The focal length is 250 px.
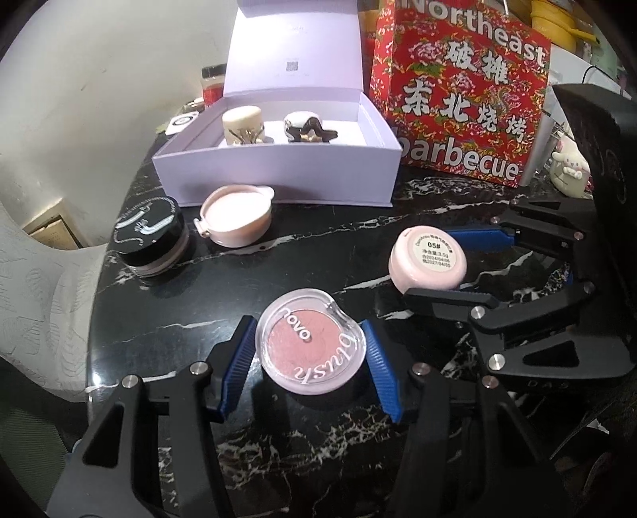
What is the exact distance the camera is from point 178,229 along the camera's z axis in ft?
0.55

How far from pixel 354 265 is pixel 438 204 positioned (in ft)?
0.41

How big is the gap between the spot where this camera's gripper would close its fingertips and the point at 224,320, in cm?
5.7

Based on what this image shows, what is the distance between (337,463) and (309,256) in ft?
0.46

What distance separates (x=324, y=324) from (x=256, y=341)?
35 mm

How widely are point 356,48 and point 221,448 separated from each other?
497 millimetres

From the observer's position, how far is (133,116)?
41.2cm

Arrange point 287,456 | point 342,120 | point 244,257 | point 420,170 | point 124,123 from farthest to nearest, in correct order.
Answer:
point 124,123
point 342,120
point 420,170
point 244,257
point 287,456

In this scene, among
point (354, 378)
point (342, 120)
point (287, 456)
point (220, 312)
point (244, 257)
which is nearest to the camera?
point (287, 456)

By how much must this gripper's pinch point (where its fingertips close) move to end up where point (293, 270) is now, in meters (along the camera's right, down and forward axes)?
(-0.012, -0.025, 0.041)

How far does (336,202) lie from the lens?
0.21 metres

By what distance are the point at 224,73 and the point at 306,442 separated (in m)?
0.51

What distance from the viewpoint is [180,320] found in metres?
0.14

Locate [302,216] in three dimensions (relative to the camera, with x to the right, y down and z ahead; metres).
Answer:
(-0.007, -0.033, 0.207)

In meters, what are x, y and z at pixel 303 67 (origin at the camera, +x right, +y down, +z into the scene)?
(-0.011, -0.294, 0.302)

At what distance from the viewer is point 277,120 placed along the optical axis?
1.162 feet

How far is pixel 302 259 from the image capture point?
0.583 ft

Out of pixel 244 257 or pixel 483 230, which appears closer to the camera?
pixel 483 230

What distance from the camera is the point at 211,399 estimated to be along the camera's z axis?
2.55 inches

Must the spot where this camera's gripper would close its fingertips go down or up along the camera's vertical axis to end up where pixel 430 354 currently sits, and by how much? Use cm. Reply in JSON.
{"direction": "down", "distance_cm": 2.6}

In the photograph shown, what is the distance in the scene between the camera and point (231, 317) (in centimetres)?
14.7

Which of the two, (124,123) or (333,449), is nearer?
(333,449)

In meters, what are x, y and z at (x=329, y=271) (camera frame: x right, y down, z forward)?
(0.013, 0.011, 0.170)

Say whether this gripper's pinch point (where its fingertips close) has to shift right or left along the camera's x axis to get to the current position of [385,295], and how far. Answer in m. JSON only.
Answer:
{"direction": "right", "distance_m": 0.050}

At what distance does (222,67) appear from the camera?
32.1 cm

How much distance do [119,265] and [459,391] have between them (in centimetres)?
25.4

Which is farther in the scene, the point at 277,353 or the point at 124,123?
the point at 124,123
